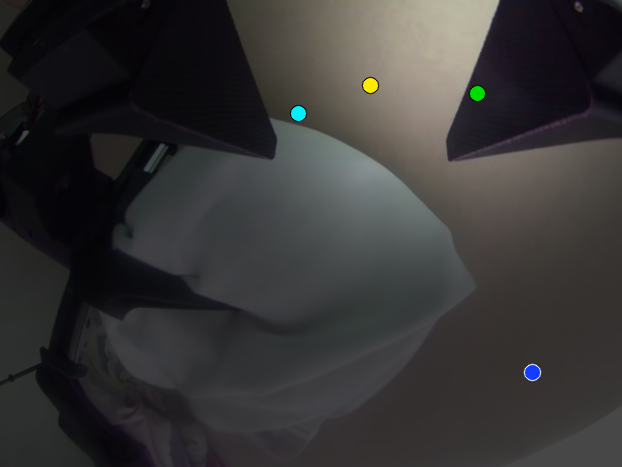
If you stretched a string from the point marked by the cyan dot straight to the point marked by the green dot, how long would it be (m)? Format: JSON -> {"answer_m": 0.157}
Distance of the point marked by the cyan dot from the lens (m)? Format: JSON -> {"answer_m": 0.212}
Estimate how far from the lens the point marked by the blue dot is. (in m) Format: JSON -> {"answer_m": 0.161}
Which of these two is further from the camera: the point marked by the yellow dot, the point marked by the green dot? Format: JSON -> {"answer": "point marked by the yellow dot"}
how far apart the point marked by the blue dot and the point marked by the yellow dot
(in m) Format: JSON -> {"answer_m": 0.246}
